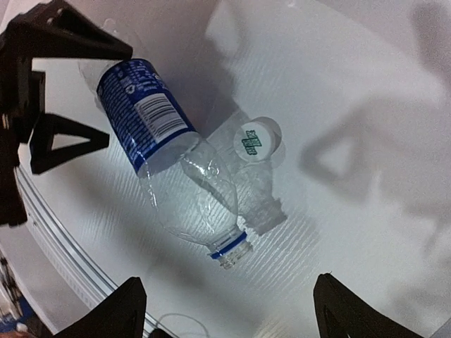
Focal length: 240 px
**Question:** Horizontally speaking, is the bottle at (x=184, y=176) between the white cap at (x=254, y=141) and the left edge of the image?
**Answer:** yes

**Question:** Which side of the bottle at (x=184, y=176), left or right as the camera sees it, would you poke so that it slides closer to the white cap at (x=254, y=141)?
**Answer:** left

